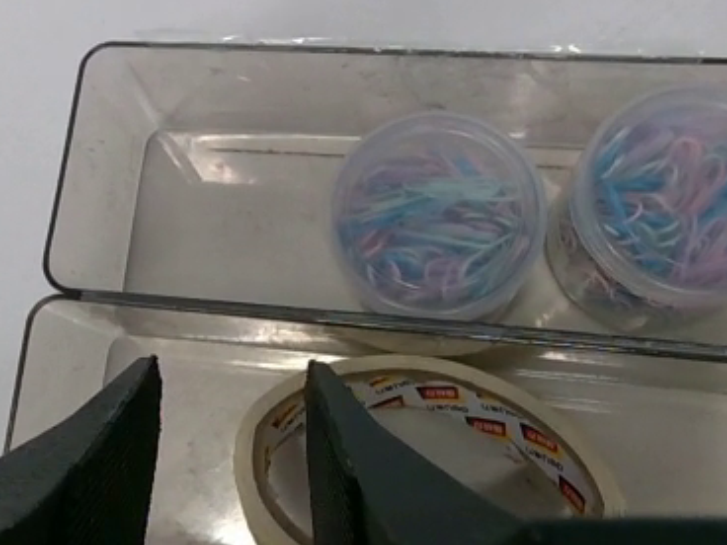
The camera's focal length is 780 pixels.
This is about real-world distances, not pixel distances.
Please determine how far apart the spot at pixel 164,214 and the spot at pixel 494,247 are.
~12.2 centimeters
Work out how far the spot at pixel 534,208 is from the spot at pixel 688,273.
~4.2 centimeters
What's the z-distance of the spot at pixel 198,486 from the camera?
~24.9 centimeters
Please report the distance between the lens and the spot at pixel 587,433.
~25.0 centimeters
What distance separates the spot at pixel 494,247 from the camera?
~21.5 centimeters
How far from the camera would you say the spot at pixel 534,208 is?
~21.4 centimeters
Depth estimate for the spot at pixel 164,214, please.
~27.3 centimeters
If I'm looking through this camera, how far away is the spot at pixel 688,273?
~21.2 centimeters
